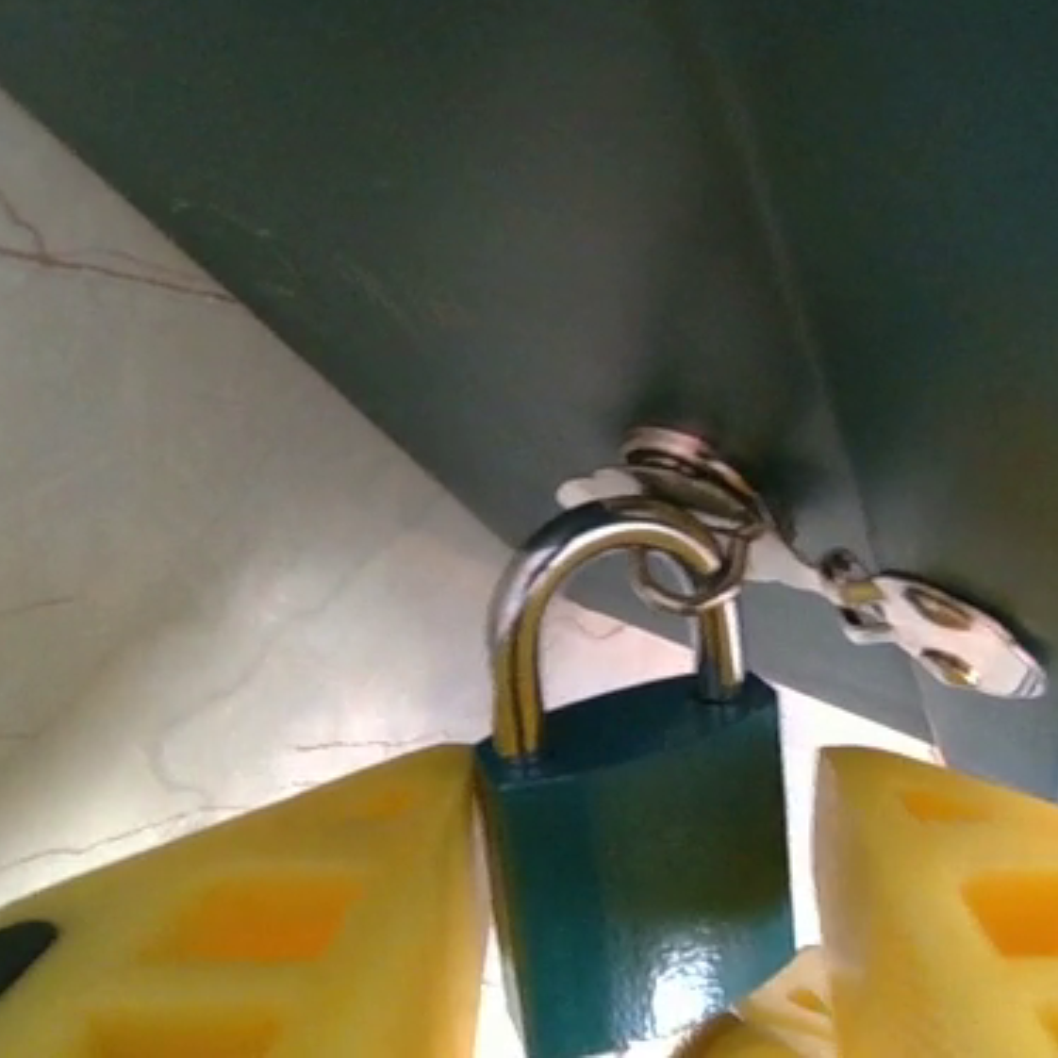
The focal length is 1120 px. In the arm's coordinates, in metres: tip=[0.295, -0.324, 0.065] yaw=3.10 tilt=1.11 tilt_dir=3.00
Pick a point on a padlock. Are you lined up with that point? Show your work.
Padlock: pixel (620, 833)
Spot straight below the gripper: (654, 803)
Error right in the picture ≈ -0.007 m
Error up in the picture ≈ 0.005 m (as if seen from straight overhead; perspective puts the point's pixel below the landing spot)
Picture right, in the arm's axes = (cos(yaw), sin(yaw)) = (cos(3.10), sin(3.10)) = (-0.999, 0.042)
Picture up, in the arm's axes = (-sin(yaw), cos(yaw)) = (-0.042, -0.999)
Move = error right * picture right + error up * picture up = -0.007 * (-0.999, 0.042) + 0.005 * (-0.042, -0.999) = (0.007, -0.005) m
Goal = tip + move = (0.295, -0.324) + (0.007, -0.005) = (0.302, -0.329) m
Distance to move = sqrt(0.007^2 + (-0.005)^2) = 0.009 m
Lined up (within 0.02 m)? 0.009 < 0.02, so yes
